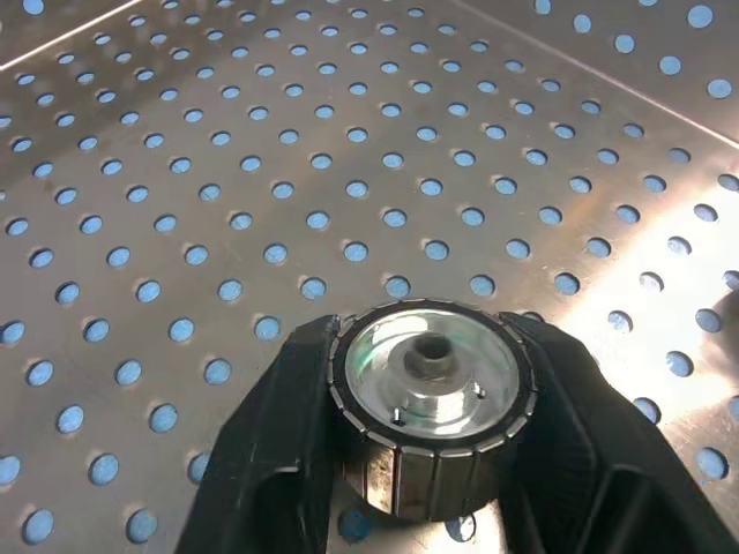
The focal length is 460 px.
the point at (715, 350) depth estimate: 11.8 cm.
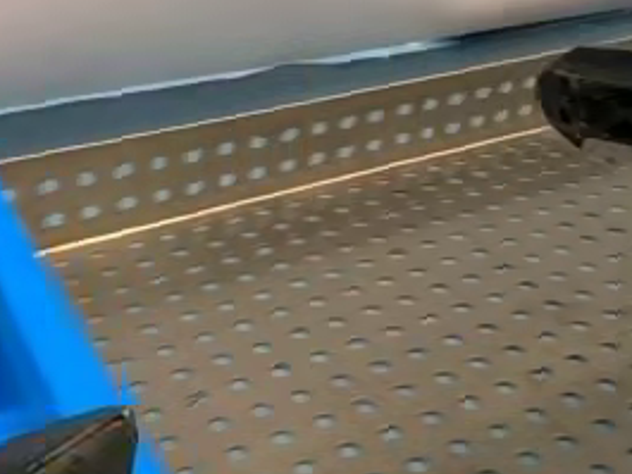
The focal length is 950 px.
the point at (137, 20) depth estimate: 51.2 cm.
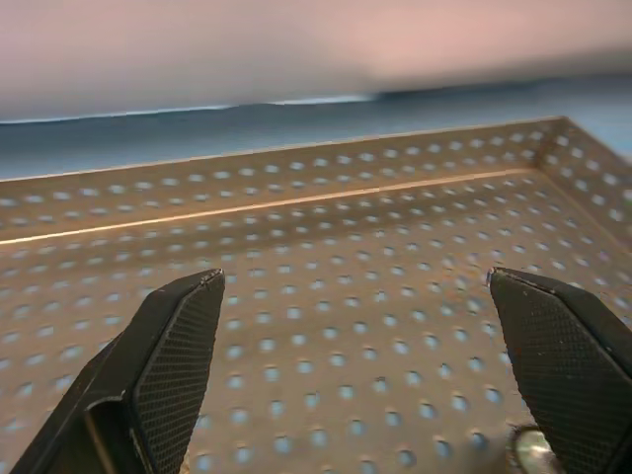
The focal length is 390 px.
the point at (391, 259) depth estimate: 23.6 cm.
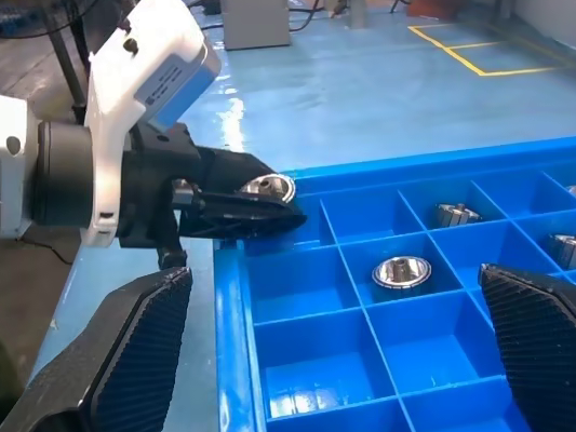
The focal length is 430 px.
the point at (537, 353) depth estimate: 8.0 cm.
